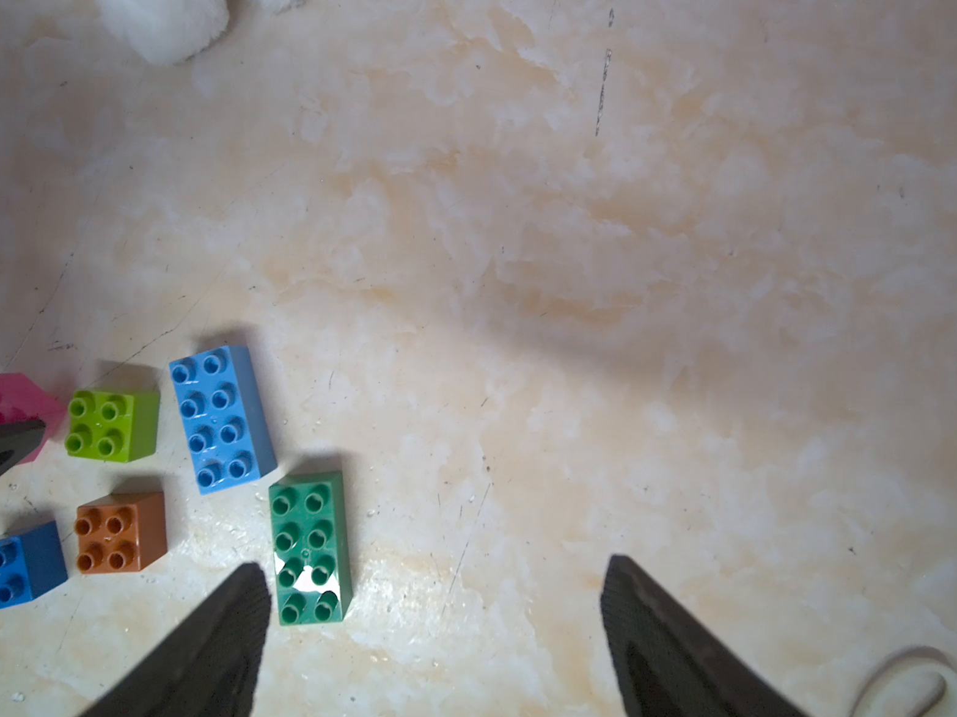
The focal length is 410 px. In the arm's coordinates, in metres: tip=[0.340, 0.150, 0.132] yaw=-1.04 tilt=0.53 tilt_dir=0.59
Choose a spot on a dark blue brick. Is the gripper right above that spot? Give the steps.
Dark blue brick: at (11, 564)
Where the gripper would land: (438, 480)
Gap right in the picture ≈ -0.217 m
Gap up in the picture ≈ -0.040 m
Picture right, in the arm's axes = (cos(yaw), sin(yaw)) = (cos(-1.04), sin(-1.04)) = (0.506, -0.862)
Picture up, in the arm's axes = (-sin(yaw), cos(yaw)) = (0.862, 0.506)
Move = gap right × picture right + gap up × picture up = -0.217 × (0.506, -0.862) + (-0.040) × (0.862, 0.506) = (-0.144, 0.167) m
Target = tip + move = (0.340, 0.150) + (-0.144, 0.167) = (0.196, 0.317) m
Length of the move = √((-0.144)² + 0.167²) = 0.221 m
Lined up (within 0.02 m)? 0.221 ≥ 0.02, so no
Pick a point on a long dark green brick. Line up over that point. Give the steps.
Long dark green brick: at (311, 546)
Where the gripper would land: (438, 480)
Gap right in the picture ≈ -0.061 m
Gap up in the picture ≈ -0.025 m
Picture right, in the arm's axes = (cos(yaw), sin(yaw)) = (cos(-1.04), sin(-1.04)) = (0.506, -0.862)
Picture up, in the arm's axes = (-sin(yaw), cos(yaw)) = (0.862, 0.506)
Move = gap right × picture right + gap up × picture up = -0.061 × (0.506, -0.862) + (-0.025) × (0.862, 0.506) = (-0.052, 0.040) m
Target = tip + move = (0.340, 0.150) + (-0.052, 0.040) = (0.288, 0.190) m
Length of the move = √((-0.052)² + 0.040²) = 0.066 m
Lined up before moving (within 0.02 m)? 0.066 ≥ 0.02, so no
